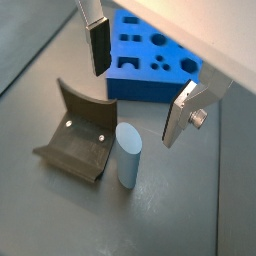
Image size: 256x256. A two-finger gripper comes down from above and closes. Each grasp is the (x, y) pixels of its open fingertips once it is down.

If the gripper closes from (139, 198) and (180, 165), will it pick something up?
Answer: No

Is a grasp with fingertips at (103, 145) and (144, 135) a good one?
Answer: Yes

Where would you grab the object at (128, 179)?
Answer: [[108, 170], [148, 142]]

